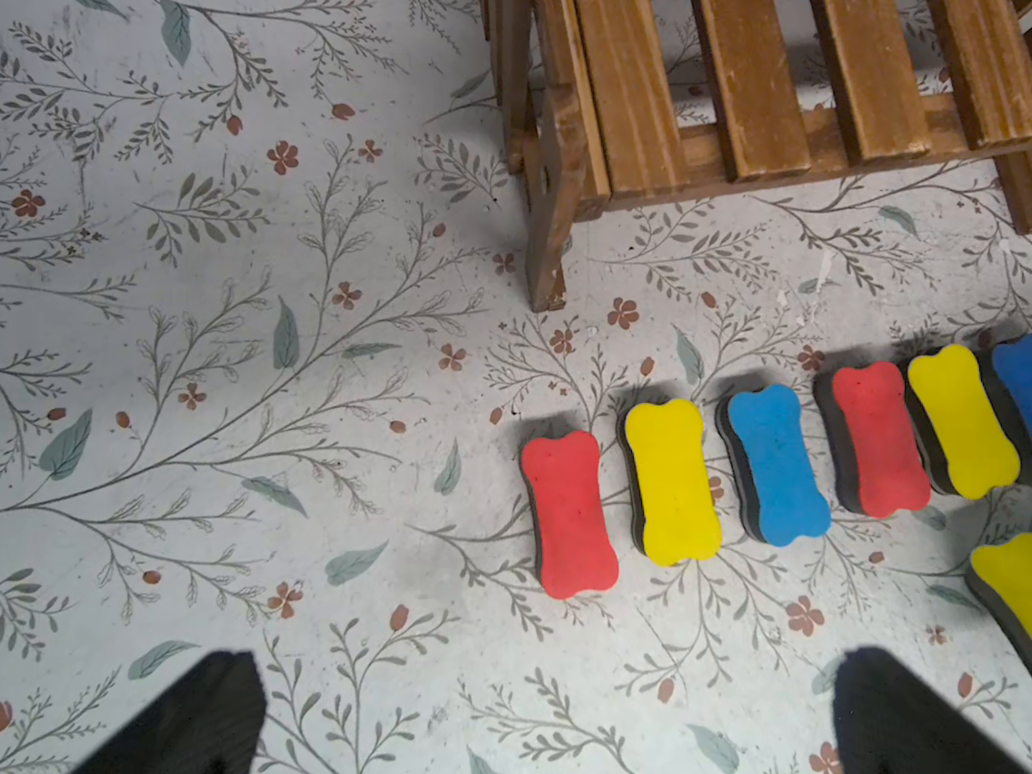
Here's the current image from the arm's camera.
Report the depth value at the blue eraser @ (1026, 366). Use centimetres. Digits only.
31.3

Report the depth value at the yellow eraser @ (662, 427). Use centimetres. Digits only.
29.6

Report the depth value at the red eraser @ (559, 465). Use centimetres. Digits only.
28.8

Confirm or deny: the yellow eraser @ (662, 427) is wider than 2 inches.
No

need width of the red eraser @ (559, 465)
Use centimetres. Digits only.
3.1

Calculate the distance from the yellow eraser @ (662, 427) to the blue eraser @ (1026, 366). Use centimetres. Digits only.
19.3

